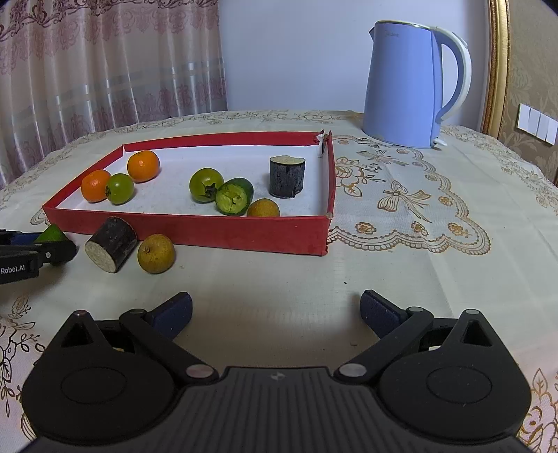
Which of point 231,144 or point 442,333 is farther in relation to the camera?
point 231,144

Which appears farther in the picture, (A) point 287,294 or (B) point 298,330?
(A) point 287,294

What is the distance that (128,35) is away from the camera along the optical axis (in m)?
0.699

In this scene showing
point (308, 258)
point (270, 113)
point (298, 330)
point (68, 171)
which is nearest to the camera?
point (298, 330)

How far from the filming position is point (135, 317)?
80mm

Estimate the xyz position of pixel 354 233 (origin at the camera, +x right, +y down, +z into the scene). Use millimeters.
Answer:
(65, 1, 212)

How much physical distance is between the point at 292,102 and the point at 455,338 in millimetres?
1223

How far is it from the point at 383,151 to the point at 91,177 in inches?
16.25

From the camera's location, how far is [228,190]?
22.3 cm

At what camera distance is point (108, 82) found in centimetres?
79.4

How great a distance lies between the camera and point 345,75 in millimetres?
915

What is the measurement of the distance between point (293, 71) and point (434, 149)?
2.842 ft

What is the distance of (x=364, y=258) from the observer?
0.188 meters

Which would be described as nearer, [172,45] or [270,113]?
[270,113]

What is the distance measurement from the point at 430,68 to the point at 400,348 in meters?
0.454

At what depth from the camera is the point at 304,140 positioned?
322 mm

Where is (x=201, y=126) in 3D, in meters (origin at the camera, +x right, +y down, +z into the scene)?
(-0.160, -0.226, 0.513)

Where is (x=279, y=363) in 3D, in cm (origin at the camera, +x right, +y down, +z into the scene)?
(0.2, 6.9, 12.5)

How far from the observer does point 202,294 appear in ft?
0.539

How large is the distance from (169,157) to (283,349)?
324 millimetres

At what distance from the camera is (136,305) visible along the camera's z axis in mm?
155

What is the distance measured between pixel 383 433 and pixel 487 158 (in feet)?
1.847

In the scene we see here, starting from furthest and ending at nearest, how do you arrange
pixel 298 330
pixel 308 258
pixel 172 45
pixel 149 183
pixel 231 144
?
pixel 172 45 → pixel 231 144 → pixel 149 183 → pixel 308 258 → pixel 298 330
